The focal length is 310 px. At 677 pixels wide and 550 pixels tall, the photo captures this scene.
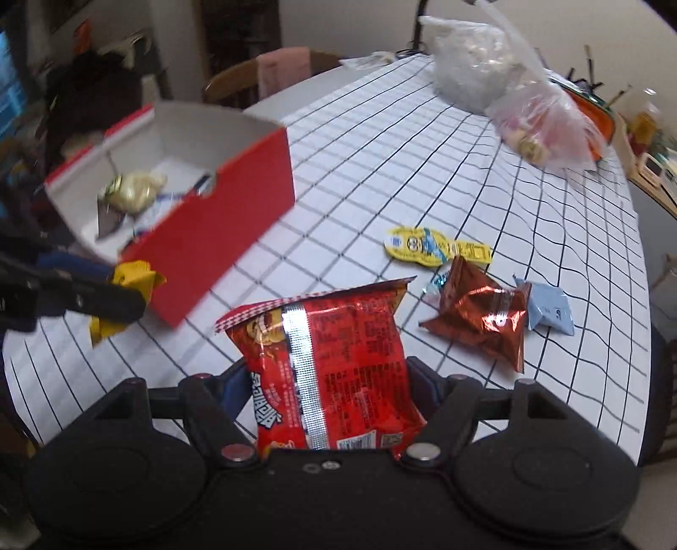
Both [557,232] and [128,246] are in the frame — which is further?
[557,232]

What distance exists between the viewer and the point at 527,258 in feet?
1.065

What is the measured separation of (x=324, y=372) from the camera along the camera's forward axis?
120 millimetres

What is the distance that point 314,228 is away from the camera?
35.3 centimetres

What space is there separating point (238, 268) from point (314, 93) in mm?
471

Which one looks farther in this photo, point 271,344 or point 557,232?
point 557,232

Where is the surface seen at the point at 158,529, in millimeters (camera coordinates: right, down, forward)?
(-27, 37, 32)

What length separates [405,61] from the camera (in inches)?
26.67

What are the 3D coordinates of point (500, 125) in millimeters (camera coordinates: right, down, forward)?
(321, -312, 484)

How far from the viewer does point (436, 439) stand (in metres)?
0.061

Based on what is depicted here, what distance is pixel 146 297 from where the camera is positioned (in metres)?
0.143

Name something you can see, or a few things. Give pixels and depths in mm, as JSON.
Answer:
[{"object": "red packet", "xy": [322, 360], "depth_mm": 121}, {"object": "yellow sachet", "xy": [423, 248], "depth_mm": 322}, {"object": "brown packet", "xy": [478, 317], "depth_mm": 245}]

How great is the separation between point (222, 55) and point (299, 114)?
3.177m

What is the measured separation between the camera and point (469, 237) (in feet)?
1.136

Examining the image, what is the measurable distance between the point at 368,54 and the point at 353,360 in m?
1.171

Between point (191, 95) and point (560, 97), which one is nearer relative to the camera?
point (560, 97)

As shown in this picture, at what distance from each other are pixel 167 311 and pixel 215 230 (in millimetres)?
86

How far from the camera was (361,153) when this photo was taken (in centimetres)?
44.0
